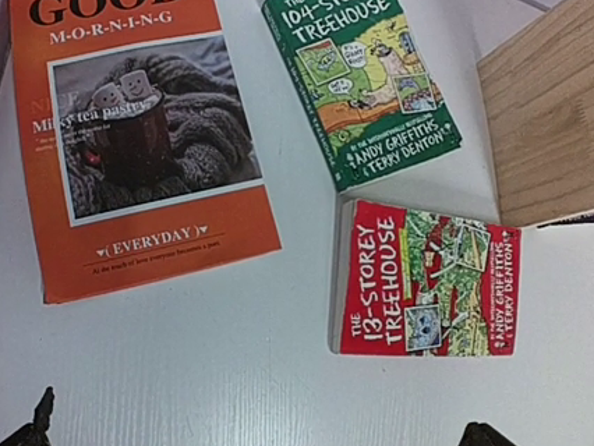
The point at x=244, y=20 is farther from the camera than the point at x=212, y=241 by 0.09 metres.
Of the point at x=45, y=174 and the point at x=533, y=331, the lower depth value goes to the point at x=45, y=174.
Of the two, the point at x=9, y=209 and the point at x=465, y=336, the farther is the point at x=465, y=336.
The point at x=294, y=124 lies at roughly 0.42 metres from the camera.
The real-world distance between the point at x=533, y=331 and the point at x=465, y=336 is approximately 0.11 metres.
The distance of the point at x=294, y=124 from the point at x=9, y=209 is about 0.26 metres.
